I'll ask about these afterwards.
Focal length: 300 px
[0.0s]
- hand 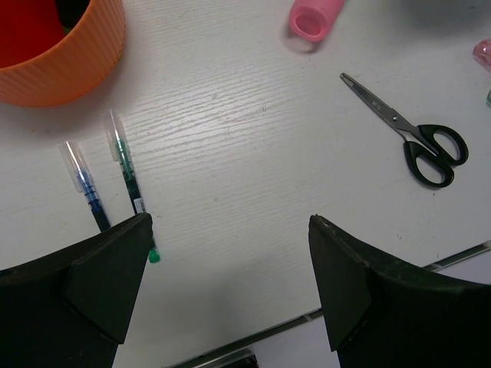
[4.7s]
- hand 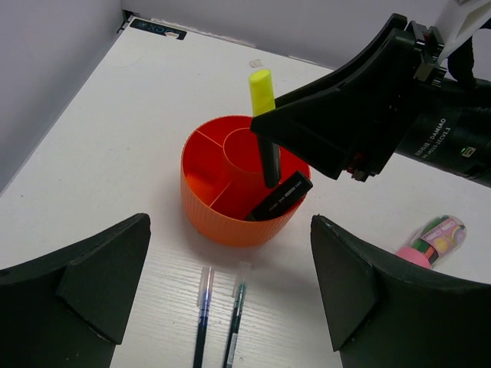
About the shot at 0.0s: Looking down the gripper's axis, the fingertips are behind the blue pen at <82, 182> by 0.09 metres.
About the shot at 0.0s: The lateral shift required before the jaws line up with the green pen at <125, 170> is 0.10 metres left.
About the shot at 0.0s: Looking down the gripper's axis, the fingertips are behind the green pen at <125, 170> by 0.10 metres.
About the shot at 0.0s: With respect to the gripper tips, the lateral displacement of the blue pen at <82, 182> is 0.13 metres left.
